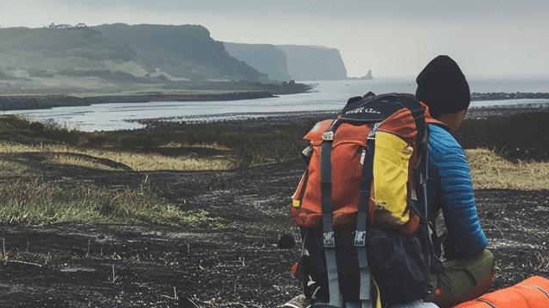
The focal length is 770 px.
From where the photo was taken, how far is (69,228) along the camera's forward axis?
10.7 metres

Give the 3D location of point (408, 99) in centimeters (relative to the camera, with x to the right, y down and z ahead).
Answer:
(72, -31, 444)

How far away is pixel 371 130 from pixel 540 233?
7.59 m

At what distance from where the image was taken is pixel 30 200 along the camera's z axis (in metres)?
12.3

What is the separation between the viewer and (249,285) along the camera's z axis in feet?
24.3

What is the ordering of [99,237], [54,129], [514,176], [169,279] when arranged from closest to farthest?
[169,279]
[99,237]
[514,176]
[54,129]

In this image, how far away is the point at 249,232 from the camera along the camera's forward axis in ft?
38.3

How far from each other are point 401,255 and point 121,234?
6808 millimetres

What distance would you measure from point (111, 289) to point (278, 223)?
6.42m

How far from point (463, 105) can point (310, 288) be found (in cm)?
144

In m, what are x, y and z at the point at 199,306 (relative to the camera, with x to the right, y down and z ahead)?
(-0.62, 1.22, 6.38)

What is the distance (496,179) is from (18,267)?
501 inches

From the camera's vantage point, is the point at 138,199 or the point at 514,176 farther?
the point at 514,176

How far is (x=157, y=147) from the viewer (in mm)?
34311

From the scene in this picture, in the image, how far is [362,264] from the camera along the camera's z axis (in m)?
4.29

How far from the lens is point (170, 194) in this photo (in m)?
16.9

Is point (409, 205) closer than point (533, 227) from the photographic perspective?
Yes

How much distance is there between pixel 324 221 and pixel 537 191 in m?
12.4

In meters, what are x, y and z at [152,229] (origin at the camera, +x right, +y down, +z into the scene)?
(-1.78, 1.10, 11.29)

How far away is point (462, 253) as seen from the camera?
16.5ft

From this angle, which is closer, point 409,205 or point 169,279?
point 409,205

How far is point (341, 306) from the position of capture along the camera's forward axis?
4.53m

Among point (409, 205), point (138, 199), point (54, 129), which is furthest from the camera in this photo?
point (54, 129)
